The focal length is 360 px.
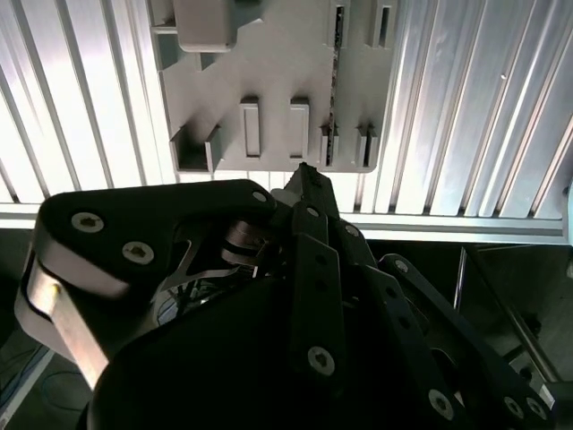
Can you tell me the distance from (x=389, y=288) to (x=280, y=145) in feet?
0.904

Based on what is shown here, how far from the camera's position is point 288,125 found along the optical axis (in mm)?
345

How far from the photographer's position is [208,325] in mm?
71

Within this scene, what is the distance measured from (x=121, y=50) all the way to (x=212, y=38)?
0.188 metres

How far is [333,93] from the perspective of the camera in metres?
0.326

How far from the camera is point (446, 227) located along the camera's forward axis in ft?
1.357

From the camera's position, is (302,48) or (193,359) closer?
(193,359)

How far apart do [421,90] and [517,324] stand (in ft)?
3.233

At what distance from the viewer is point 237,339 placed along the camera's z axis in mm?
71

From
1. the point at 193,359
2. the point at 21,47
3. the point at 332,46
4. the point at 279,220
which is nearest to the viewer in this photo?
the point at 193,359

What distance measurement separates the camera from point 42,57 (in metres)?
0.327

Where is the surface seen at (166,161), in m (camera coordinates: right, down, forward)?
(-0.128, -0.054, 0.381)

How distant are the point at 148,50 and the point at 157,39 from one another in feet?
0.170

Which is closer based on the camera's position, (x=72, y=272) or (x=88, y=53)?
(x=72, y=272)

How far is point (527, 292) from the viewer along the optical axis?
1406mm

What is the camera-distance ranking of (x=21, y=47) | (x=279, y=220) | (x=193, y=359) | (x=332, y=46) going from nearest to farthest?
1. (x=193, y=359)
2. (x=279, y=220)
3. (x=332, y=46)
4. (x=21, y=47)

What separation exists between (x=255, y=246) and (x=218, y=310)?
0.041 m

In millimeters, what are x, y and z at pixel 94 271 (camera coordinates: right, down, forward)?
(-38, 12, 70)

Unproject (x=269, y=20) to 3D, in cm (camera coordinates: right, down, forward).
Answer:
(-1.3, -16.3, 29.9)

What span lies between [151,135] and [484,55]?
1.069 ft

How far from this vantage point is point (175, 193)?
0.099m

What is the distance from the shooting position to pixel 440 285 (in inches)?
58.64

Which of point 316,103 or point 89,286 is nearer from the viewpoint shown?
point 89,286
